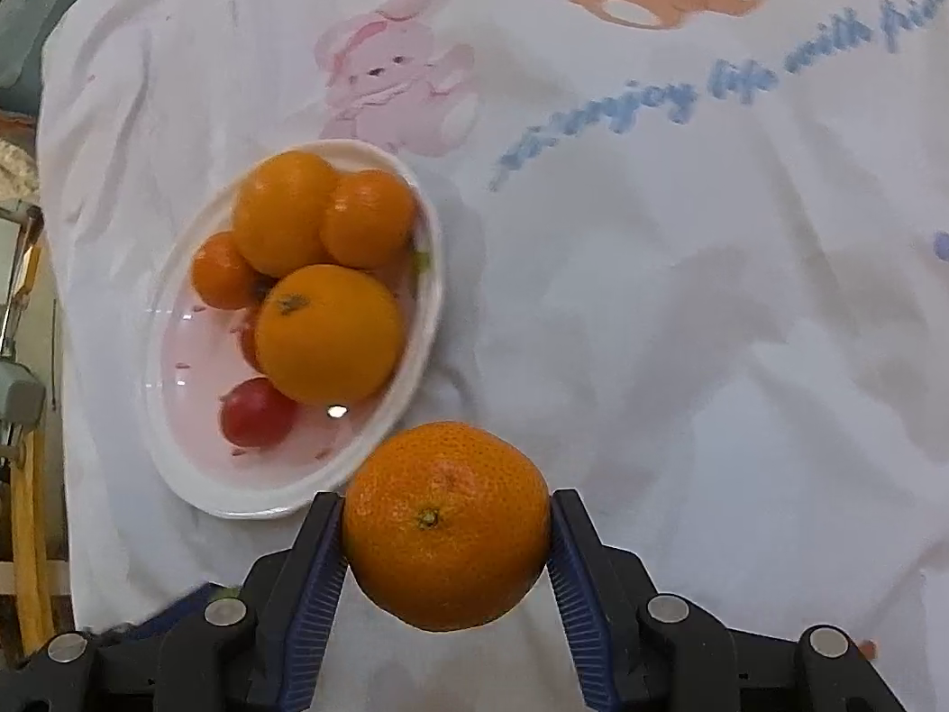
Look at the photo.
the white plate or the mandarin nearer to camera
A) the white plate
B) the mandarin
B
Width of the mandarin please.
A) 41 millimetres
B) 67 millimetres
A
Camera distance of the cloth-covered table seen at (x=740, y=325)?
A) 267 millimetres
B) 169 millimetres
B
